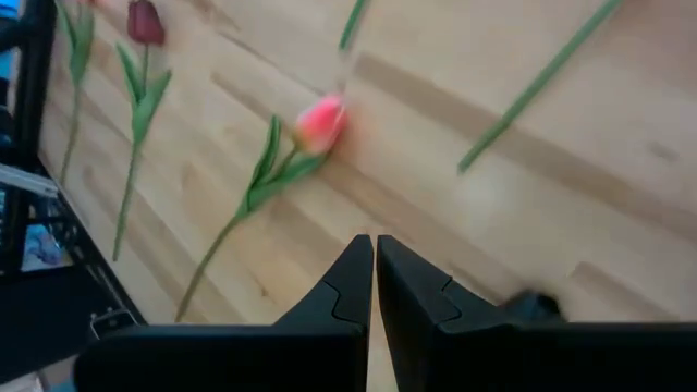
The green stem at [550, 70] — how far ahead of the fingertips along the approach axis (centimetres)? 10.2
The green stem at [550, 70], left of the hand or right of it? right
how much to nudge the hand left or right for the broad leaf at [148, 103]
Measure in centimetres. left: 23.9
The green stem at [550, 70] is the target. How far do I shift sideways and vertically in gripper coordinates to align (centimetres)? right: 9.7, then up: 5.1
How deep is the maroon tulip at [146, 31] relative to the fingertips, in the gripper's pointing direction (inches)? 12.3
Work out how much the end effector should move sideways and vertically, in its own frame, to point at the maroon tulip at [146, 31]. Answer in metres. left: 0.223, then up: 0.085
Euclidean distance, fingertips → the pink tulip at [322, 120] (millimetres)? 147
